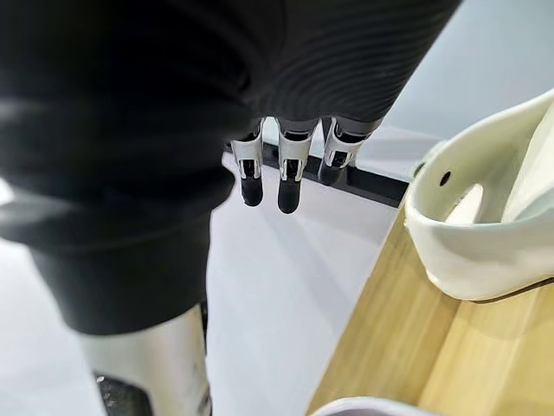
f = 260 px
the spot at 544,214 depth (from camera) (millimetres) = 94
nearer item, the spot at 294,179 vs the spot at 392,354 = spot at 294,179
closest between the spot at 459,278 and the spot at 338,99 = spot at 338,99
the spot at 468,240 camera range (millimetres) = 124
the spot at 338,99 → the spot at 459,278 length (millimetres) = 139
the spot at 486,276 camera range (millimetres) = 133
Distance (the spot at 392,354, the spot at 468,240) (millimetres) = 148
